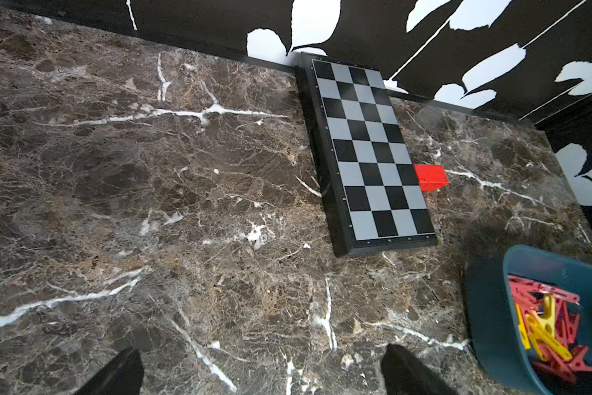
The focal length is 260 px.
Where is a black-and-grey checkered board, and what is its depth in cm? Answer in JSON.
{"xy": [387, 209], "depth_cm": 33.1}
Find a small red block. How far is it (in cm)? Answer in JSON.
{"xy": [431, 173], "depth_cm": 38.2}
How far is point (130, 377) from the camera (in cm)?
8.8
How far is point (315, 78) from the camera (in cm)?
37.2
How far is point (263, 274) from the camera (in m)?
0.283
